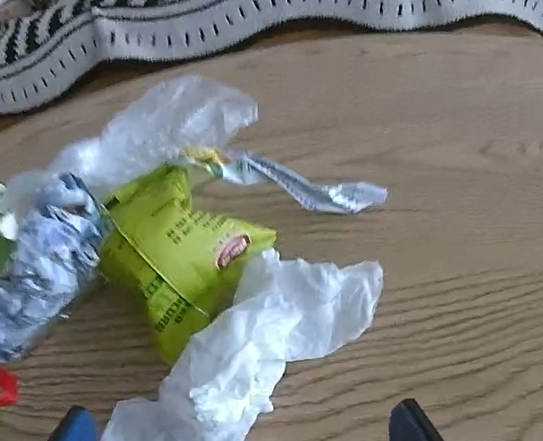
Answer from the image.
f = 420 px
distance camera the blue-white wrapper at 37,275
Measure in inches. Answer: 5.8 in
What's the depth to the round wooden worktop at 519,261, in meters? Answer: 0.182 m
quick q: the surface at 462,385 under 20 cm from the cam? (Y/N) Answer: Y
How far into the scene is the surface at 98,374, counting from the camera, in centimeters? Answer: 17.9 cm
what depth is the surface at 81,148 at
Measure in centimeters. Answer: 21.6 cm
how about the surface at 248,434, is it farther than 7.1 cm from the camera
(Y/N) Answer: Y
